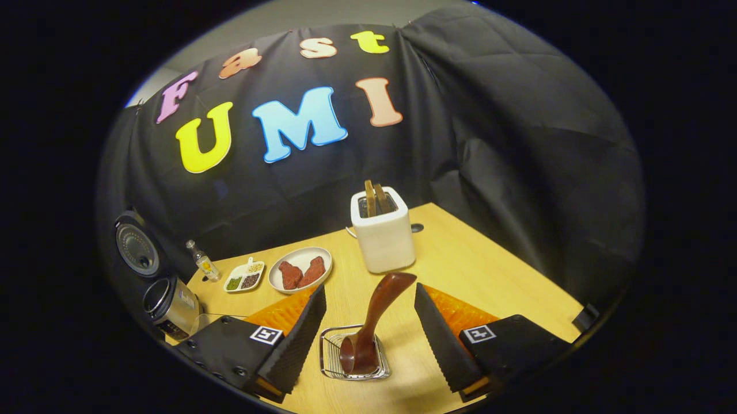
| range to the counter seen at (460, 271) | 359 mm. |
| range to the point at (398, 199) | 419 mm. |
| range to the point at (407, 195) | 903 mm. |
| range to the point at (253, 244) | 732 mm. |
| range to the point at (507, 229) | 647 mm. |
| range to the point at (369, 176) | 817 mm. |
